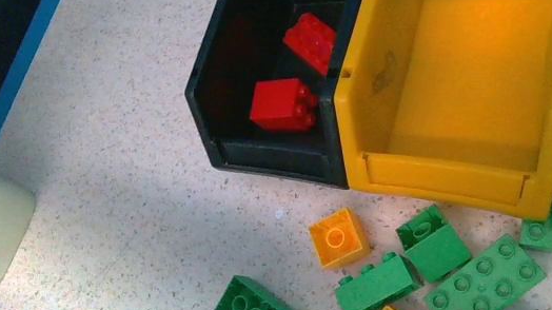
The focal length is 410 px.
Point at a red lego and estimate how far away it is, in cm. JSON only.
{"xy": [310, 37], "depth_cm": 33.5}
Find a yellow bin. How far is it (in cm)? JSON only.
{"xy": [455, 95], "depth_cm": 29.1}
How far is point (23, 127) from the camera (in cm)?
51.6
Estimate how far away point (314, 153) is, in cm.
27.6
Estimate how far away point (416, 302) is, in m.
0.267
